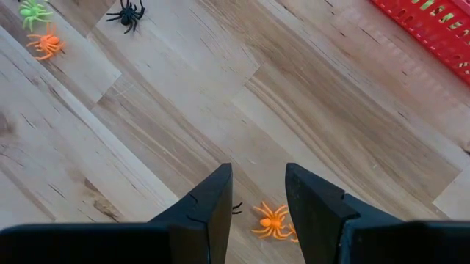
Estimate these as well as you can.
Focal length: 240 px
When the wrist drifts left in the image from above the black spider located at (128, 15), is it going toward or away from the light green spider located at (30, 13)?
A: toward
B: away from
A
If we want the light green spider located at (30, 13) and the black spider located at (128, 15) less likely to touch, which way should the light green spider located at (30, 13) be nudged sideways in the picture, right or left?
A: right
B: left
B
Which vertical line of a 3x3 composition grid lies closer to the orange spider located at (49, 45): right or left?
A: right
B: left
B
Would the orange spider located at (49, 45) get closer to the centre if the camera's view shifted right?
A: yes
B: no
B
